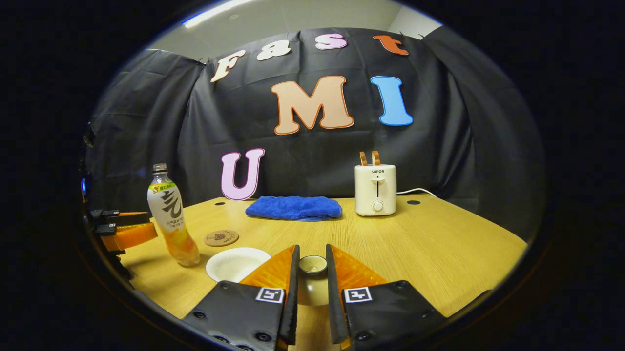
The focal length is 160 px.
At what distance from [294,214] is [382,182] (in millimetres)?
296

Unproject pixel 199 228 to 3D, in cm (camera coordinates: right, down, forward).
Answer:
(-37.2, 18.0, 38.9)

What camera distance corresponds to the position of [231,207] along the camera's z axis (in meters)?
0.673

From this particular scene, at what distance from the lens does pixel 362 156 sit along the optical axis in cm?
53.2

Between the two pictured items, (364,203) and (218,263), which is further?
(364,203)

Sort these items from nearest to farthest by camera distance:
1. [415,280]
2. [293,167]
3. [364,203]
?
[415,280] → [364,203] → [293,167]

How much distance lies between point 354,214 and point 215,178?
2.900ft

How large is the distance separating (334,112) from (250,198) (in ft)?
2.250

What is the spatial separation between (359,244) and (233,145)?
878mm

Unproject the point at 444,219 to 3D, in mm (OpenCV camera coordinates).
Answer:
(373, 129, 318)

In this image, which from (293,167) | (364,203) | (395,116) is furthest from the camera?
(293,167)

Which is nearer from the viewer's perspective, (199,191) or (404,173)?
(404,173)

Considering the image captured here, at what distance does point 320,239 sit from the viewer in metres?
0.340

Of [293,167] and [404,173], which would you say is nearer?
[404,173]

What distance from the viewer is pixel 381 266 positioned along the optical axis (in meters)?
0.204

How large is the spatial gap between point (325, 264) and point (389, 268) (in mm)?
154

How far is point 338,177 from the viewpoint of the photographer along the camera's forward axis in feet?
2.426

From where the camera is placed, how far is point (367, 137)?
2.196 ft

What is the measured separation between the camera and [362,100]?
640 millimetres

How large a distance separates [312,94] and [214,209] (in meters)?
0.802

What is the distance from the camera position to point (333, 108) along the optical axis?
2.234 ft

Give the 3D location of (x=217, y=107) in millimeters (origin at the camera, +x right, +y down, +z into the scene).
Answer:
(-669, -571, 831)

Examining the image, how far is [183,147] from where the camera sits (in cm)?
86.2
